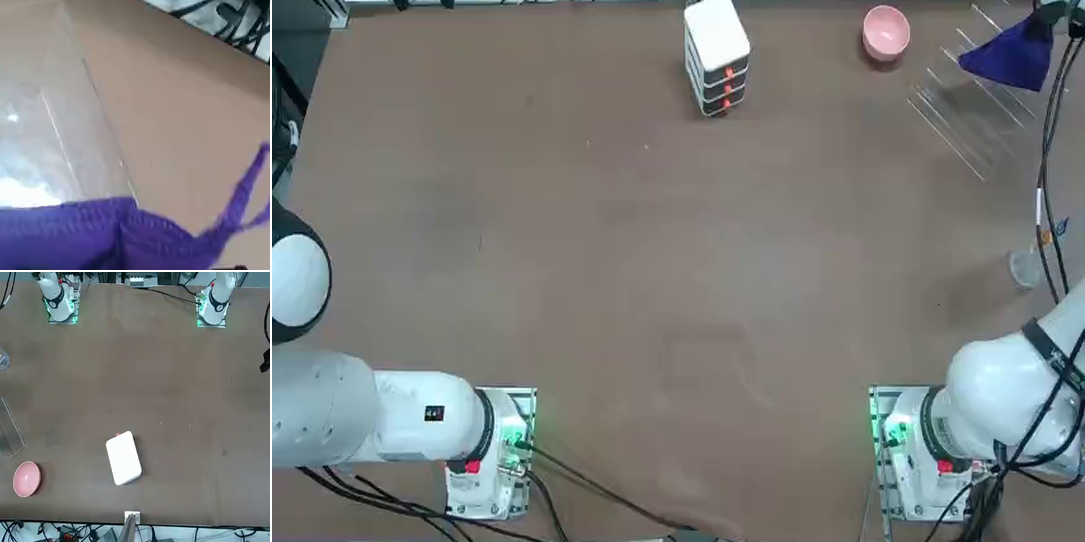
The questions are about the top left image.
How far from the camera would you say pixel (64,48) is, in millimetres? 374 mm
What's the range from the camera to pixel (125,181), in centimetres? 35.8 cm
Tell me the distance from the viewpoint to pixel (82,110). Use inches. 14.3 in
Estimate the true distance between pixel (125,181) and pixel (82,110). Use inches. 3.1 in
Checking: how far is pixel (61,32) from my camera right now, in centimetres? 37.7 cm
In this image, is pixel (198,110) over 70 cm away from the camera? no
